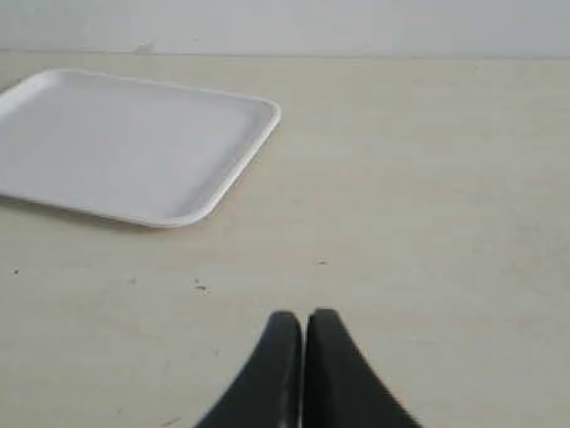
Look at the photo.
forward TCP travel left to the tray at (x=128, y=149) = 39.5 cm
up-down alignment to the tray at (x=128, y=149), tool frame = down 7.7 cm
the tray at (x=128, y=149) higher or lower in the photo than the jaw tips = higher
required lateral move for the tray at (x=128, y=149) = left
